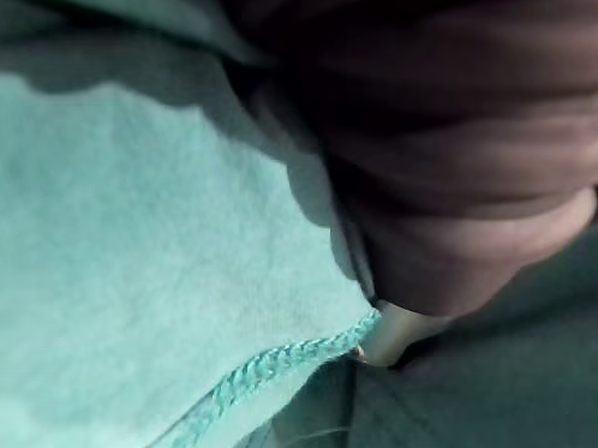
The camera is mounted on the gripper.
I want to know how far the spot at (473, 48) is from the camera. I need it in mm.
about 81 mm
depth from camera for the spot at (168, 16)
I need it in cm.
about 6.4 cm
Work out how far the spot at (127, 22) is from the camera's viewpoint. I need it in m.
about 0.064 m
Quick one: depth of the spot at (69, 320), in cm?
about 6.7 cm
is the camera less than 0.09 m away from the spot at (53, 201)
yes
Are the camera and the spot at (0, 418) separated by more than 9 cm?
no
